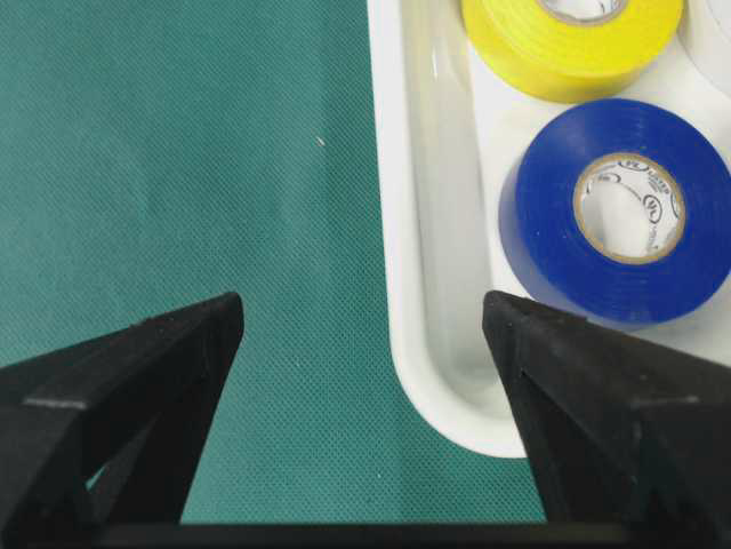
How much farther off is pixel (x=491, y=23) than pixel (x=38, y=460) in millimeters? Number only. 170
How far back from the lens is pixel (x=143, y=22) in millimeters? Number only. 257
Pixel (x=170, y=451) or pixel (x=267, y=26), which one's closer? pixel (x=170, y=451)
Which is more close to camera, pixel (x=615, y=373) or pixel (x=549, y=133)? pixel (x=615, y=373)
